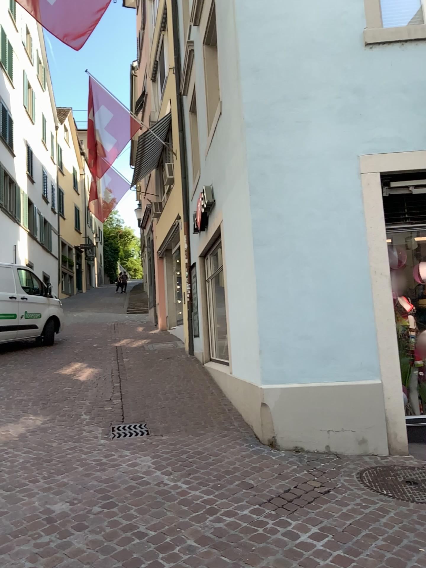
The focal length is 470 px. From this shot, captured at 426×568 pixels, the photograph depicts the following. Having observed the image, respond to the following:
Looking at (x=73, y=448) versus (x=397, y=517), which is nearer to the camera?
(x=397, y=517)

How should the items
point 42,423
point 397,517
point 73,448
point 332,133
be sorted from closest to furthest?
1. point 397,517
2. point 73,448
3. point 332,133
4. point 42,423

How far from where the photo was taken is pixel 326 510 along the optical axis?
9.49 ft

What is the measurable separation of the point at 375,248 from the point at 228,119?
74.6 inches

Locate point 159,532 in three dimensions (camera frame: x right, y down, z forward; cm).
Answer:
(-30, 140, 264)

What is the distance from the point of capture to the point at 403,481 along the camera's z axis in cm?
334

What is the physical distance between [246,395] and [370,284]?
64.0 inches

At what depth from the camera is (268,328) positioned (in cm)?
424

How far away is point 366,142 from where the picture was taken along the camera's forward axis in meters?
4.37

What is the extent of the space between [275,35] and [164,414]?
13.0 feet

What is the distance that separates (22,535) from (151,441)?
5.31 ft

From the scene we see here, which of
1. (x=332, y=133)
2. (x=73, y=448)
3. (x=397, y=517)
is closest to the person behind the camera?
(x=397, y=517)

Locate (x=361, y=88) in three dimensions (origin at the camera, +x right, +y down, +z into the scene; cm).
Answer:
(138, -181, 442)

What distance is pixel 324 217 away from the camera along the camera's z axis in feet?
14.1

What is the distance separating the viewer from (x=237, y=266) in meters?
4.80

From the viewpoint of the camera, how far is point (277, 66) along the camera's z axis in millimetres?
4508

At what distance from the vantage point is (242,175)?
4469 millimetres

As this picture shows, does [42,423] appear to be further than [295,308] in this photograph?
Yes

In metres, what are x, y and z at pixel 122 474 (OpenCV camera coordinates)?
(-0.67, 1.40, 3.43)

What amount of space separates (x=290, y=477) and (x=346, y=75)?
3.57 m

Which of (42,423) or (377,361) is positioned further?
(42,423)

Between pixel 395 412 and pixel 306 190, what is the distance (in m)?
2.11

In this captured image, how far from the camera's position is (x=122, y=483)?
3273 mm
